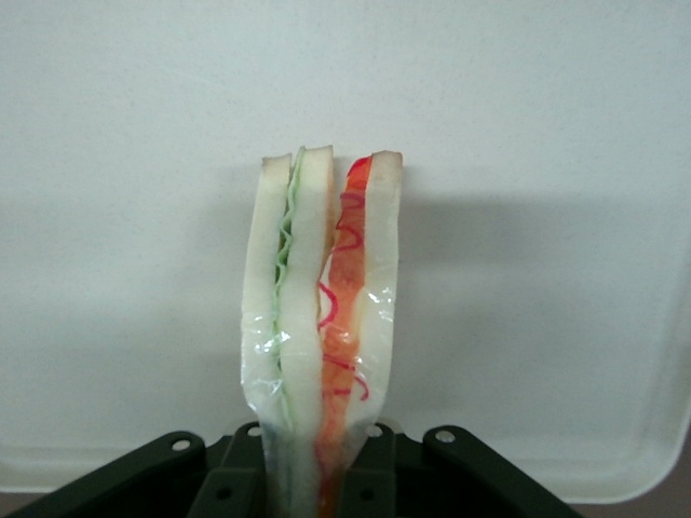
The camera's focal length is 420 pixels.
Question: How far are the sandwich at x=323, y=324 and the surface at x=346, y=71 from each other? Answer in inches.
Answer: Straight line: 4.2 inches.

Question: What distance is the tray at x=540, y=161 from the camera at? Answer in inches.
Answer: It's roughly 6.8 inches from the lens.

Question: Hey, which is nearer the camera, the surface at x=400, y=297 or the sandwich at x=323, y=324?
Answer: The sandwich at x=323, y=324 is nearer.

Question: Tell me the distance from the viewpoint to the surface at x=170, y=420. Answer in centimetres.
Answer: 21.1 centimetres.

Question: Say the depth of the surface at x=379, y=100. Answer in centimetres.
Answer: Depth: 16.8 centimetres.

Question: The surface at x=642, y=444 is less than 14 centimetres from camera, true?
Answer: No

